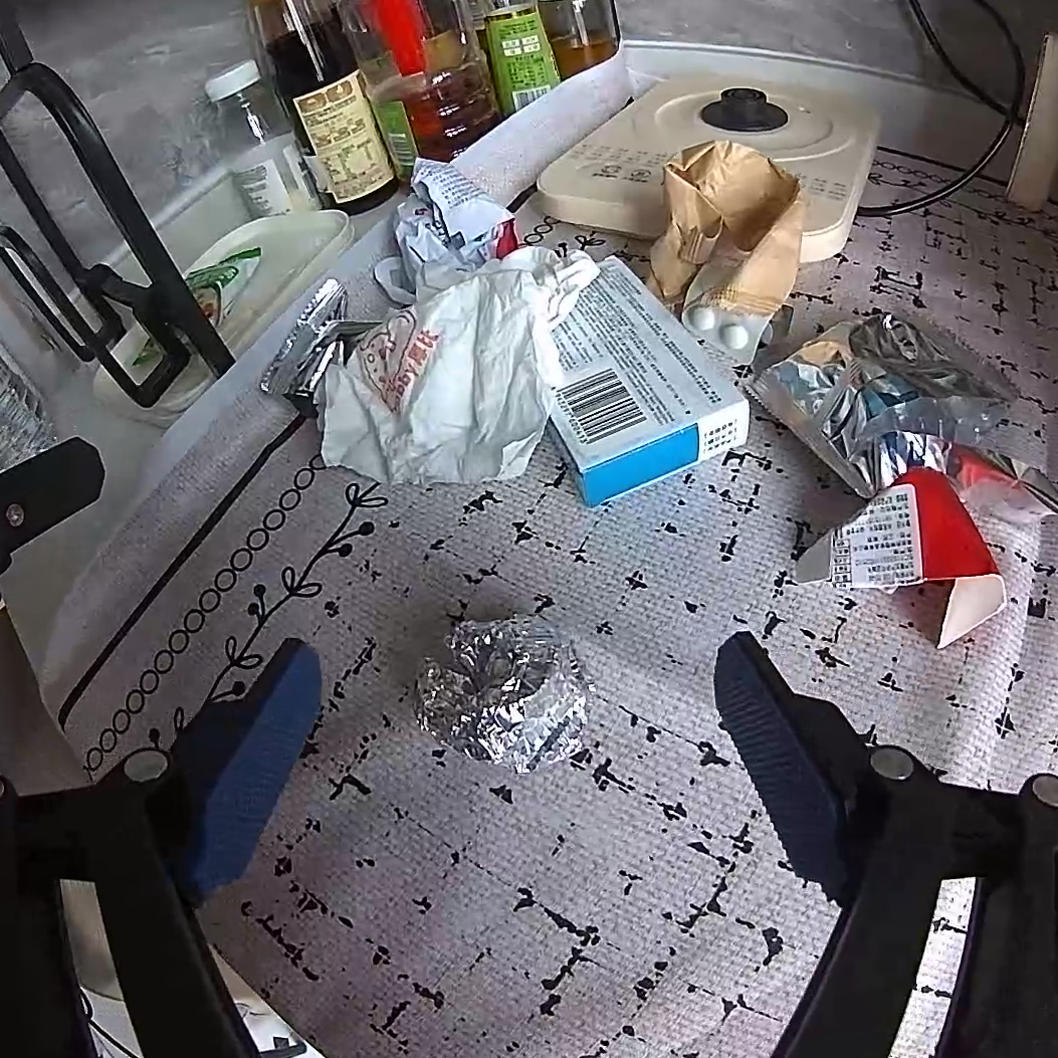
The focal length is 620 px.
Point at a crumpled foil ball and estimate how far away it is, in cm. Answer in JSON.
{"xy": [505, 691], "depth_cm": 14.1}
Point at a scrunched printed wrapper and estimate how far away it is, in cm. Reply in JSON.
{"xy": [450, 224], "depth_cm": 27.0}
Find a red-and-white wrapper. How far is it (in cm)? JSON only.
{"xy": [917, 551], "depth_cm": 15.0}
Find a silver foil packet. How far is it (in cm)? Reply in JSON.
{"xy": [877, 390], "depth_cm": 17.5}
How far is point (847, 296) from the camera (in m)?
0.250
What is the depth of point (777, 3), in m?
0.319
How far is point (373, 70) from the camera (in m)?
0.327
